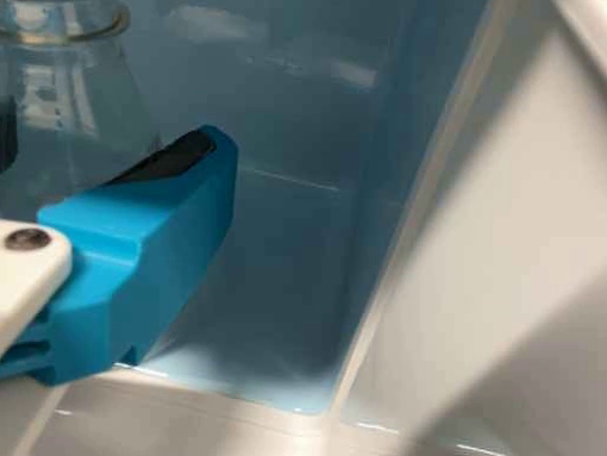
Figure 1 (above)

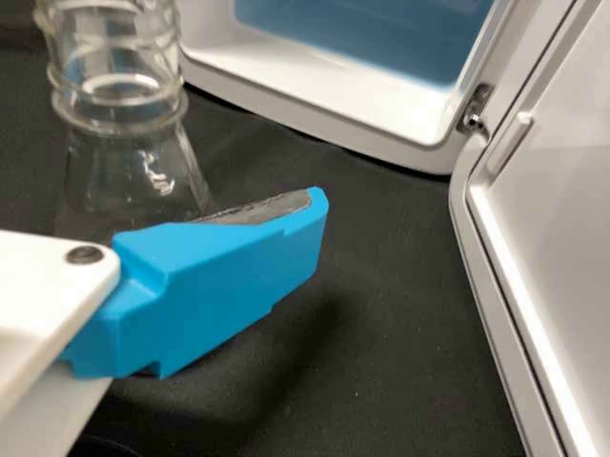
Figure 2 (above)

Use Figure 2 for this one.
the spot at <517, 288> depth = 7.8 in
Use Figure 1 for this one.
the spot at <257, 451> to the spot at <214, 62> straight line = 6.4 in
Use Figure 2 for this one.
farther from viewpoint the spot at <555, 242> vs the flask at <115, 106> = The spot at <555, 242>
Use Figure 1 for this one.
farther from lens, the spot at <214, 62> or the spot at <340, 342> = The spot at <214, 62>
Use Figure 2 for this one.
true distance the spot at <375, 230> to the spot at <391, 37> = 9.6 in
